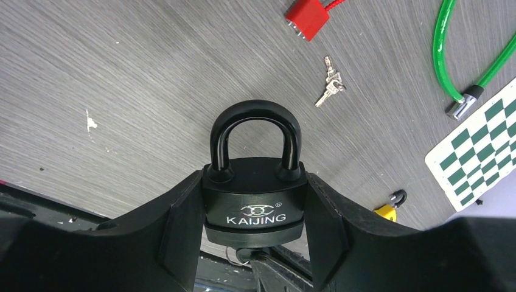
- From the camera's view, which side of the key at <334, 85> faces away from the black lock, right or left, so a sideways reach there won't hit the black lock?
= right
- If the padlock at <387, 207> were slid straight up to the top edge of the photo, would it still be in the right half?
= yes
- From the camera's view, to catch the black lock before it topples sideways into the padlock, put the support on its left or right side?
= right
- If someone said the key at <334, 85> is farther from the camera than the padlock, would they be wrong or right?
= wrong
